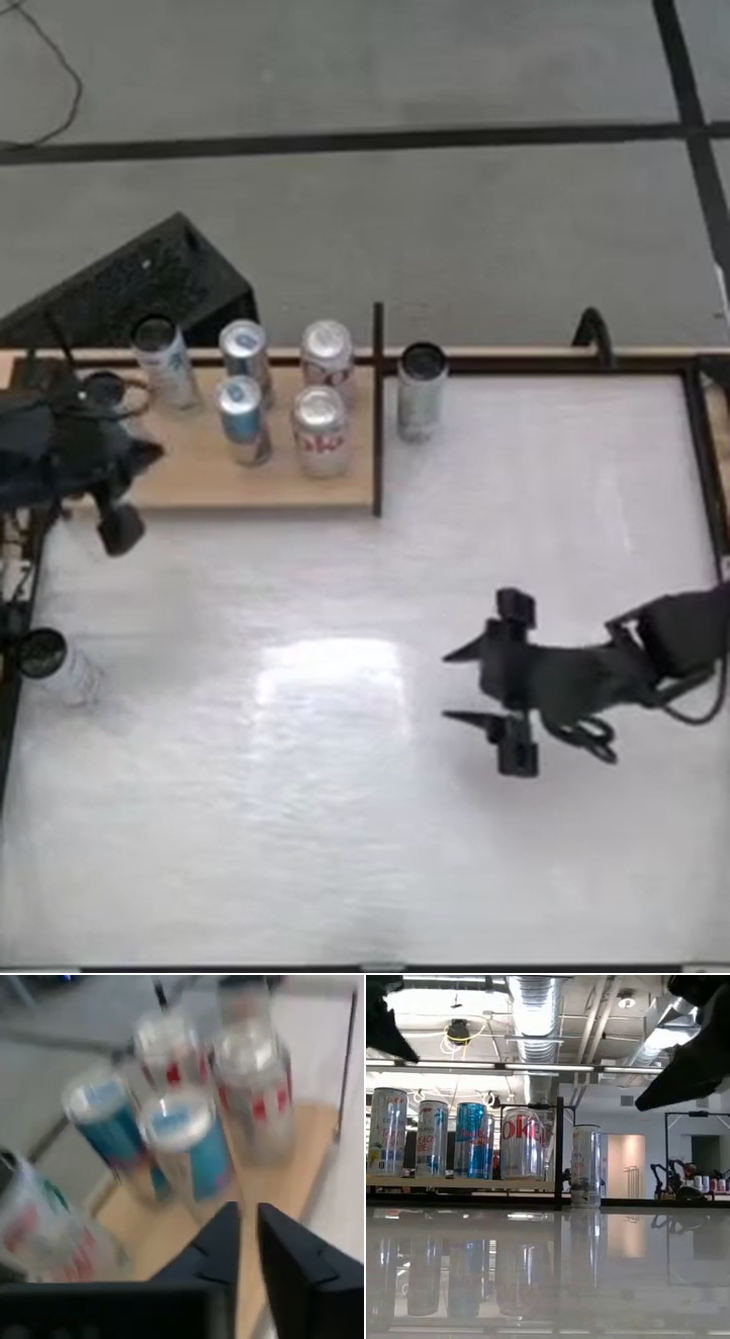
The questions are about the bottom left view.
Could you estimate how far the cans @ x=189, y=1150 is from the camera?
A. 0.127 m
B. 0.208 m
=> B
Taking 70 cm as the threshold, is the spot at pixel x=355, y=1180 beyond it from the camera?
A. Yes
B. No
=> B
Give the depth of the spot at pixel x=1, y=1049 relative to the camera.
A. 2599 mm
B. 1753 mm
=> A
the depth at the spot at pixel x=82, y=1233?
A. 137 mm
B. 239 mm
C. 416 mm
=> B
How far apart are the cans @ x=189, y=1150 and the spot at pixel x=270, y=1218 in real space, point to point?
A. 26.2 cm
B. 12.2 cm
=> B
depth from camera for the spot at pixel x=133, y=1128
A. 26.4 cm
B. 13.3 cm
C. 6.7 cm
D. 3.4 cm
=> A
